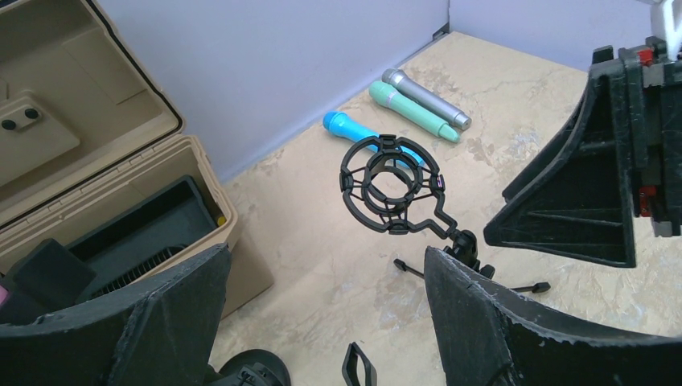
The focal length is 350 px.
closest between pixel (74, 354) and pixel (304, 195)	pixel (74, 354)
pixel (249, 133) distance from viewpoint	71.5 centimetres
pixel (620, 42) distance to camera	60.5 centimetres
pixel (195, 185) z distance from camera	55.1 centimetres
Euclidean pixel (304, 195)–pixel (249, 133)	19.3 centimetres
pixel (77, 277) compared to pixel (475, 74), nearer	pixel (77, 277)
